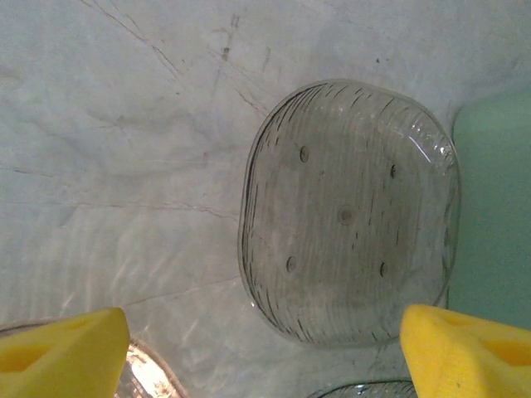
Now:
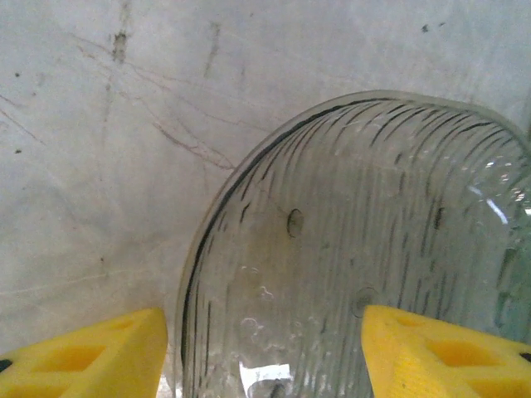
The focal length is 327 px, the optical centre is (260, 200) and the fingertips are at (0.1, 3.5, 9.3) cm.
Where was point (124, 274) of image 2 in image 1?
[214, 164]
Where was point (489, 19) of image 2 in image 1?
[416, 60]
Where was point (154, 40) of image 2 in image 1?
[240, 52]
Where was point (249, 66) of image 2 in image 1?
[283, 68]
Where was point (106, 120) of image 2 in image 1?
[216, 85]
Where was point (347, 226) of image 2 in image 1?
[335, 163]
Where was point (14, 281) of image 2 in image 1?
[165, 156]
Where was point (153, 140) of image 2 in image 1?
[235, 97]
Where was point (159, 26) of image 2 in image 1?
[243, 46]
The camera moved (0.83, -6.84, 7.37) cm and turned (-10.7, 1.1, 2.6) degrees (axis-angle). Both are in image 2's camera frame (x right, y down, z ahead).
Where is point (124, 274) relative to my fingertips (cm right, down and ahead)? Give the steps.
In image 1: (214, 164)
Lens distortion: small
Corrected for the turn = (214, 164) rotated by (10.7, -1.1, -2.6) degrees = (203, 102)
Shift in y = 102 − 274 = -172 px
Pixels from centre = 102 − 200 = -98 px
Depth = (focal length × move down − pixels from centre × move ahead) ÷ shift = (327 × (-6.84) − (-98) × 7.37) ÷ (-172) = (-2236.68 − (-722.26)) ÷ (-172) = -1514.42 ÷ (-172) = 8.8 cm
Right of the camera = (x − centre x) × depth ÷ focal length = (124 − 260) × 8.8 ÷ 327 = -3.7 cm
Down from the camera = (y − centre y) × depth ÷ focal length = (274 − 200) × 8.8 ÷ 327 = 2.0 cm
From the fingertips = (right, down, depth) − fingertips = (-3.7, 2.0, 8.8) − (0.1, 3.5, 9.3) = (-3.8, -1.5, -0.5) cm
Between the fingers? maybe
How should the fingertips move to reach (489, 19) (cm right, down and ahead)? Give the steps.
In image 1: (416, 60)
Lens distortion: small
Corrected for the turn = (416, 60) rotated by (10.7, -1.1, -2.6) degrees = (416, -26)
Shift in x = 416 − 489 = -73 px
Pixels from centre = 416 − 260 = 156 px
Depth = (focal length × move right − pixels from centre × move ahead) ÷ shift = (327 × 0.83 − 156 × 7.37) ÷ (-73) = (271.41 − 1149.72) ÷ (-73) = -878.31 ÷ (-73) = 12.0 cm
Right of the camera = (x − centre x) × depth ÷ focal length = (489 − 260) × 12.0 ÷ 327 = 8.4 cm
Down from the camera = (y − centre y) × depth ÷ focal length = (19 − 200) × 12.0 ÷ 327 = -6.6 cm
From the fingertips = (right, down, depth) − fingertips = (8.4, -6.6, 12.0) − (0.1, 3.5, 9.3) = (8.3, -10.1, 2.7) cm
Between the fingers? no
